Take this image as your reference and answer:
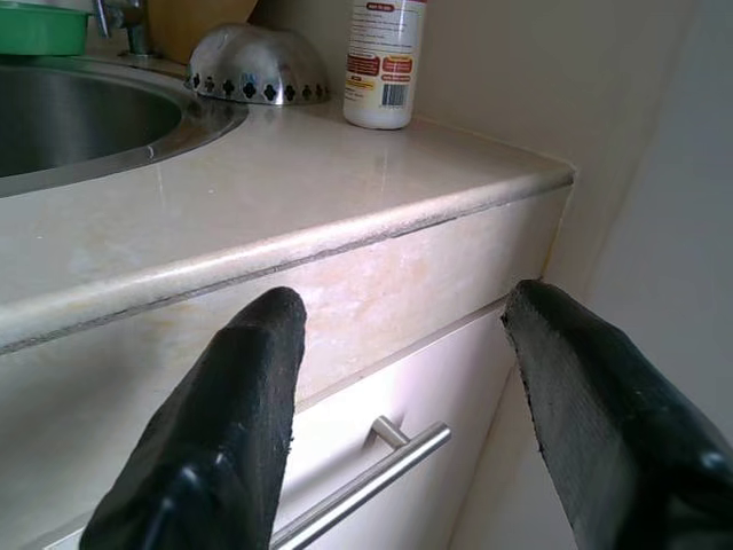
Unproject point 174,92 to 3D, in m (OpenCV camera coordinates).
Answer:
(-0.159, -0.147, 0.389)

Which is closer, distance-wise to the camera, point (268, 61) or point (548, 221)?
point (548, 221)

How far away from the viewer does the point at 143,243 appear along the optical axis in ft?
0.442

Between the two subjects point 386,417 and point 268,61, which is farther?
point 268,61

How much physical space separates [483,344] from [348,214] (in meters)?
0.165

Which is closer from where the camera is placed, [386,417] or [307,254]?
[307,254]

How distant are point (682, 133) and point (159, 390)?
10.56 inches

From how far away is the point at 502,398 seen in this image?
0.363 metres

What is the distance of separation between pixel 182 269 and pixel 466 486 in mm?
366

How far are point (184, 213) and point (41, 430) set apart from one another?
7.5cm

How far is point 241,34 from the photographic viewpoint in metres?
0.374

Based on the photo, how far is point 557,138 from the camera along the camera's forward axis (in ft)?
0.935

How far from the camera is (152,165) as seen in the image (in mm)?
203

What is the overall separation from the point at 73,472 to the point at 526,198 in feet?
0.761

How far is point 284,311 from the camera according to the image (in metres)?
0.093

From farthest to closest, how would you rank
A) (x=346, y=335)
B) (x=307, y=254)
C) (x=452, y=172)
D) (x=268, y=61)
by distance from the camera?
1. (x=268, y=61)
2. (x=452, y=172)
3. (x=346, y=335)
4. (x=307, y=254)

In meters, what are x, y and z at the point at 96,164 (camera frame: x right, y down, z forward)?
(-0.115, -0.044, 0.198)

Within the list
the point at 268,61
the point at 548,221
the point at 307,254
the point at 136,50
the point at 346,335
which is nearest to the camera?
the point at 307,254

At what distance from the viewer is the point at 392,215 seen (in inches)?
7.33

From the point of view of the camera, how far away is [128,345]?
0.434ft

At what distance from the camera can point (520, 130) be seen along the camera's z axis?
11.89 inches

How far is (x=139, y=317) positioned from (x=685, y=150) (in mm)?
264

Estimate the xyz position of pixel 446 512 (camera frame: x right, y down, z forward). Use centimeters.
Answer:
(7.2, 21.6, 40.3)
